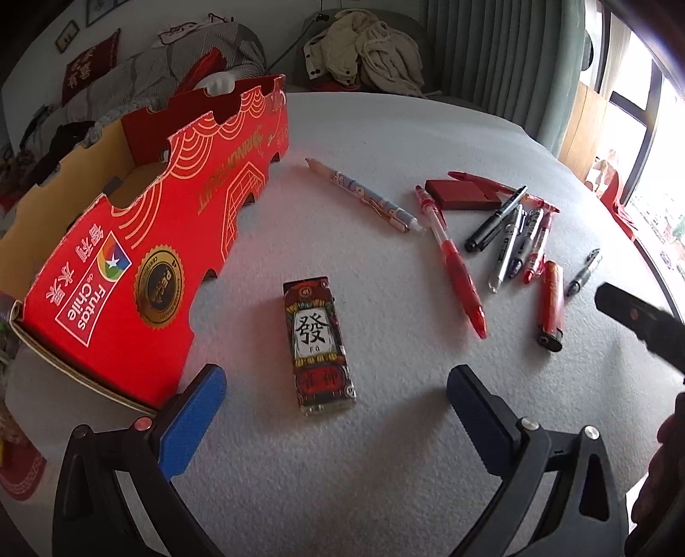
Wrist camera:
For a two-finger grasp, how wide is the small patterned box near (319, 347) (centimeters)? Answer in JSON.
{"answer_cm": 2.3}

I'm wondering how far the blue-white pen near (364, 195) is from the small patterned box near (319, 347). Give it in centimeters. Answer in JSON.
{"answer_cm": 12.9}

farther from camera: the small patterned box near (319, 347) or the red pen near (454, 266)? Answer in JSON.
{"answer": "red pen"}

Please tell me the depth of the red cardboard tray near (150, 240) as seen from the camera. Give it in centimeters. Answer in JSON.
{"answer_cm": 8.1}

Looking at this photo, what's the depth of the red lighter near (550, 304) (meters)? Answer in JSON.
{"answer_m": 0.128}

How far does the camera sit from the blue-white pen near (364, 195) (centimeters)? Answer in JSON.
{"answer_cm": 19.1}

